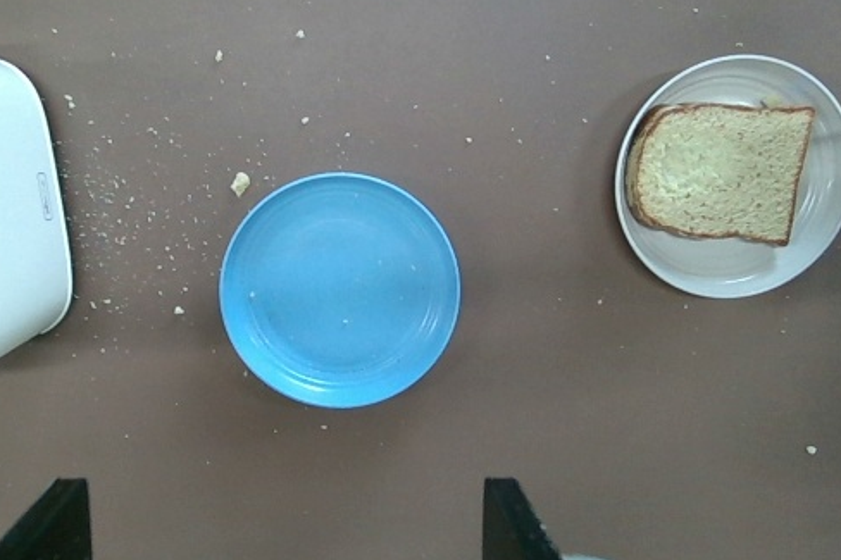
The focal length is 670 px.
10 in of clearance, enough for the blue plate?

yes

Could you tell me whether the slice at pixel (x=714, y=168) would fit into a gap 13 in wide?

yes

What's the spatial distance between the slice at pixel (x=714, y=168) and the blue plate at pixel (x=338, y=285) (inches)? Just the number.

12.7

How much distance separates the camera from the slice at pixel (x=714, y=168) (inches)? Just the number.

21.3

